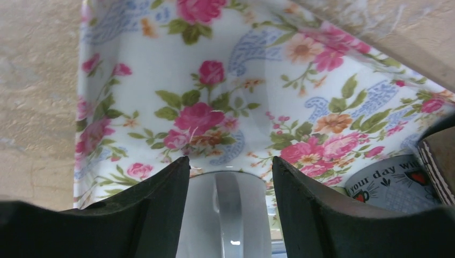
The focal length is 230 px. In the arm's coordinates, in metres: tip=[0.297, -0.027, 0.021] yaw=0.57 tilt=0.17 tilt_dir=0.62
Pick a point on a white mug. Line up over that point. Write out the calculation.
White mug: at (236, 214)
Where the gripper would land: (225, 156)
Gap right in the picture ≈ 0.002 m
Gap up in the picture ≈ -0.021 m
Picture right, in the arm's axes = (cos(yaw), sin(yaw)) = (cos(0.57), sin(0.57)) = (0.842, 0.540)
Picture up, in the arm's axes = (-sin(yaw), cos(yaw)) = (-0.540, 0.842)
Move = gap right × picture right + gap up × picture up = 0.002 × (0.842, 0.540) + (-0.021) × (-0.540, 0.842) = (0.013, -0.017) m
New position = tip + move = (0.297, -0.027) + (0.013, -0.017) = (0.310, -0.044) m
Length of the move = √(0.013² + (-0.017)²) = 0.021 m
Already lined up (within 0.02 m)? 0.021 ≥ 0.02, so no
